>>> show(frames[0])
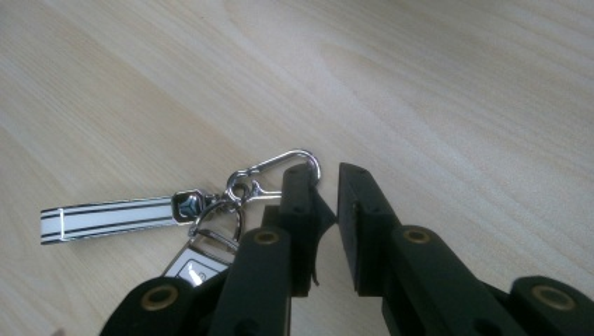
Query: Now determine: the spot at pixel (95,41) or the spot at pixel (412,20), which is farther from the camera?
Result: the spot at pixel (95,41)
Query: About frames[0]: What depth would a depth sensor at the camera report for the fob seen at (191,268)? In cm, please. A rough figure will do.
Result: approximately 13 cm
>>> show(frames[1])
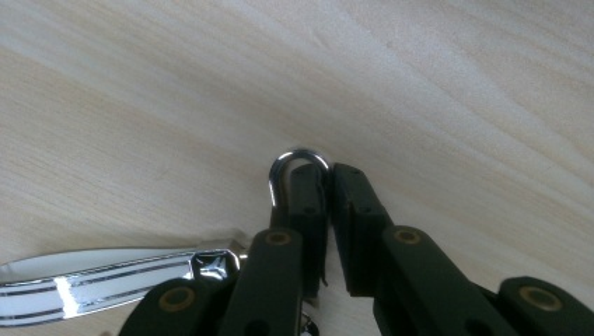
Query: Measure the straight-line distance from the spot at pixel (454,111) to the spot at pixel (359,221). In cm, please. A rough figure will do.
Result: approximately 6 cm
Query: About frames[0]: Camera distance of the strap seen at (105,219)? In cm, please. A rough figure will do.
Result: approximately 15 cm
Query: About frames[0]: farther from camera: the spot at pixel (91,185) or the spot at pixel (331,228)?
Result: the spot at pixel (91,185)
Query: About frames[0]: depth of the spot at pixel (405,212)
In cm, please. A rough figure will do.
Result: approximately 13 cm
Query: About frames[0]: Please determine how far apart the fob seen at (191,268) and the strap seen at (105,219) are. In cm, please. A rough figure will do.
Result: approximately 5 cm
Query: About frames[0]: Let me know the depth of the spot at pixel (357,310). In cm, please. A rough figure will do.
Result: approximately 13 cm
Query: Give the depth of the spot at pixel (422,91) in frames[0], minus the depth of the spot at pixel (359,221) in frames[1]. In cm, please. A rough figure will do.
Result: 7 cm
